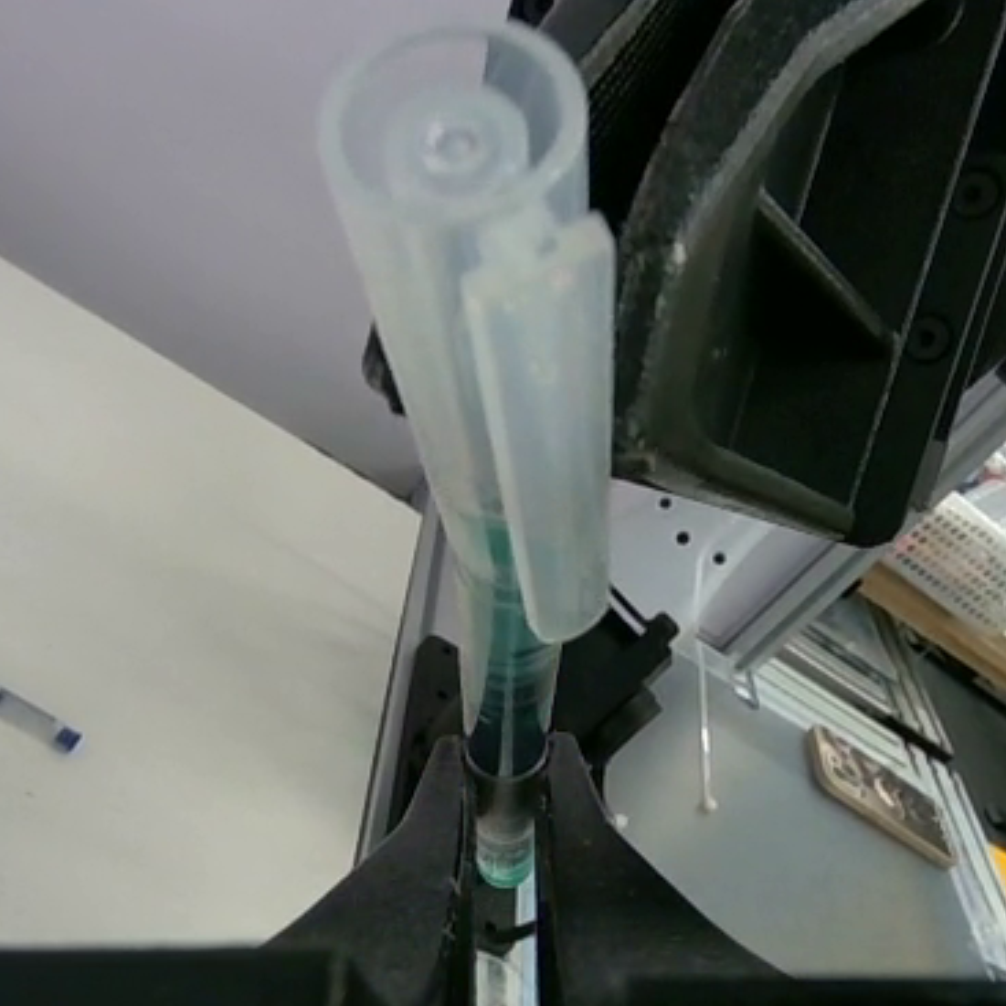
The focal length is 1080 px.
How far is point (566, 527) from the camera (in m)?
0.069
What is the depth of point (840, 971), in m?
0.666
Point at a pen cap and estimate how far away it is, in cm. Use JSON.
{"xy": [450, 130], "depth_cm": 4.9}
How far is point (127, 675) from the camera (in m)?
0.485
